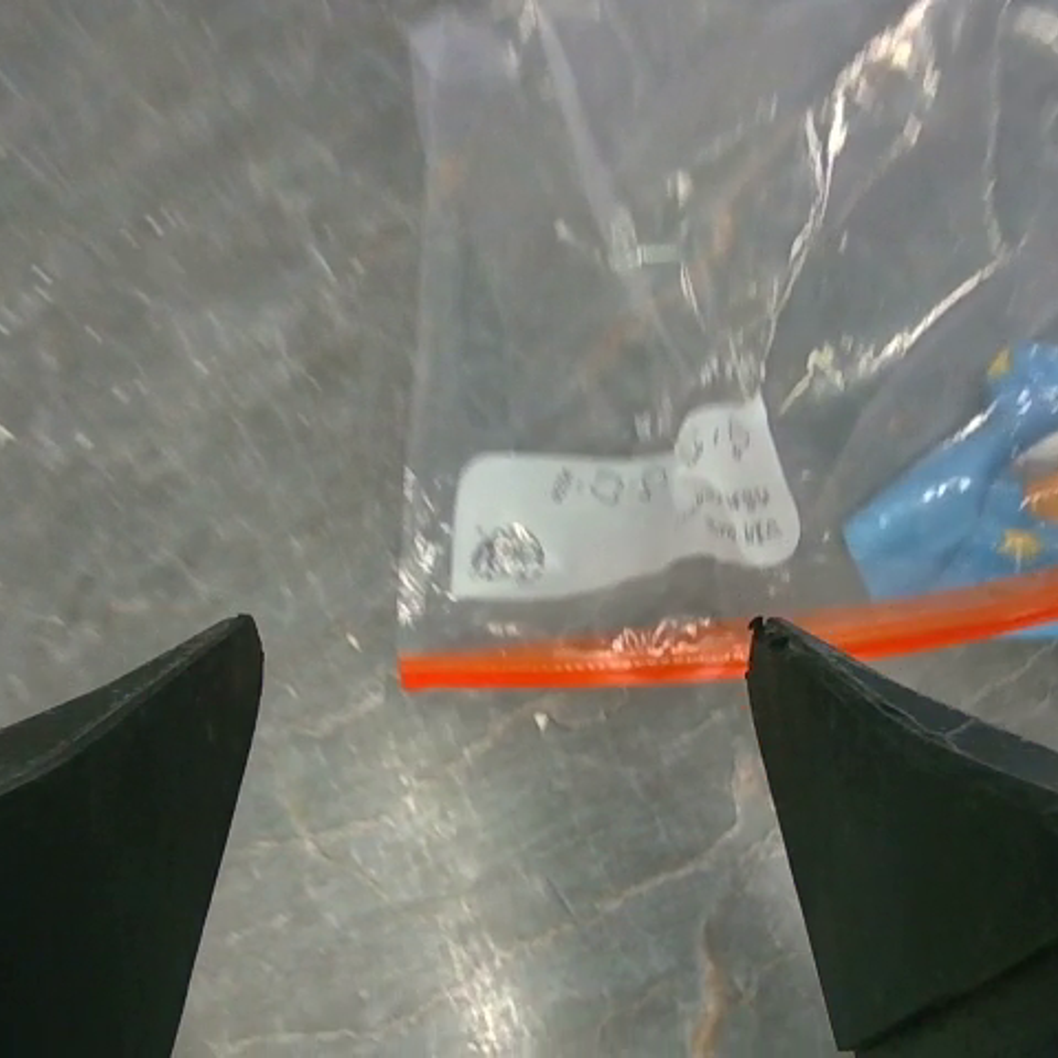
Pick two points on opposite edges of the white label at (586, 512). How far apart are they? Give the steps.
Physical size ≈ 11.5 cm
Edge pixels: (454, 536), (784, 478)
Size in pixels = √((784 − 454)² + (536 − 478)²) = 335 px
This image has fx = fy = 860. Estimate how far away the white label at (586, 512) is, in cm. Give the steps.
Distance from the camera = focal length × physical size / size in pixels = 860 × 11.5 / 335 = 29.5 cm
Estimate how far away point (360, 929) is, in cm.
32.0
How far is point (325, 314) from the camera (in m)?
0.353
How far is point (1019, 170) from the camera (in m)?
0.296
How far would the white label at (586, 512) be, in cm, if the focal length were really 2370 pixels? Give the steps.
Distance from the camera = focal length × physical size / size in pixels = 2370 × 11.5 / 335 = 81.4 cm
